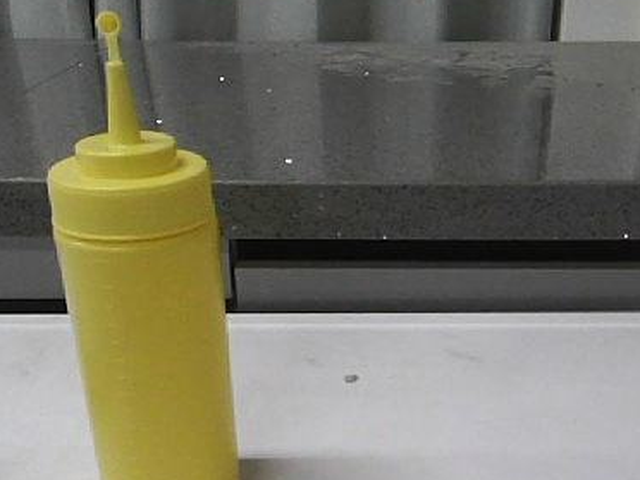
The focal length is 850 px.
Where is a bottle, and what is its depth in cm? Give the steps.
Position in the image: (135, 215)
Edges: (65, 287), (220, 263)
Size in pixels = sqrt((220 - 65)^2 + (287 - 263)^2) = 157 px
Real size: about 6.0 cm
Distance from the camera = focal length * real size / size in pixels = 850 * 6.0 / 157 = 32.5 cm
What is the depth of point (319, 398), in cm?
49.1
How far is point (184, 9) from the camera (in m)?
1.100
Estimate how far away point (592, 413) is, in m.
0.477
